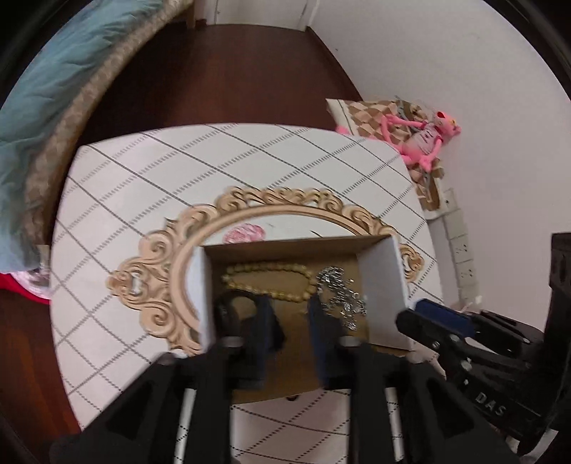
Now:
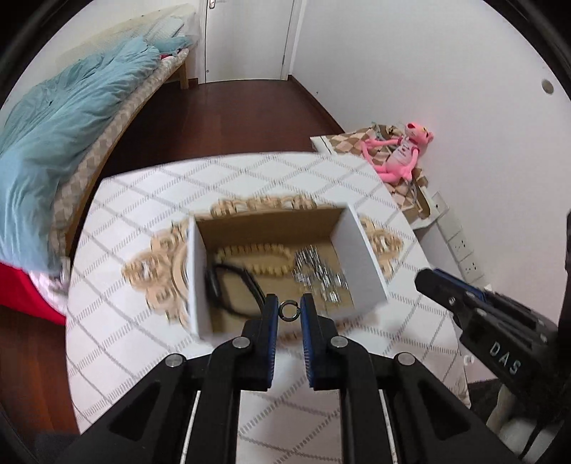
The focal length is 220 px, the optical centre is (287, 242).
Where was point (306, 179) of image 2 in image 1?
[332, 169]
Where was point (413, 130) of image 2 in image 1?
[441, 119]
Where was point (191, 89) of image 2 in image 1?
[198, 30]
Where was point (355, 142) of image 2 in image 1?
[375, 114]
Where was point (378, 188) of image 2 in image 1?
[409, 191]
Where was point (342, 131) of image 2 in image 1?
[359, 97]
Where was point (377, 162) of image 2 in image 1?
[394, 140]
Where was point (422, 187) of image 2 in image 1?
[436, 179]
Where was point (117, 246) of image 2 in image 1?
[100, 246]
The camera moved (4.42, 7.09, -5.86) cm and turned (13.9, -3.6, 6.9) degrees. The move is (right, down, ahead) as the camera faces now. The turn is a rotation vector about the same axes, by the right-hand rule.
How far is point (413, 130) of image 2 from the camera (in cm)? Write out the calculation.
Match in image 1: (441, 119)
Lens distortion: too large to triangulate
Depth ≈ 61.8 cm
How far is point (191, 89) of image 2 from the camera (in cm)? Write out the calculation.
Match in image 1: (198, 30)
Lens distortion: too large to triangulate
Depth ≈ 159.6 cm
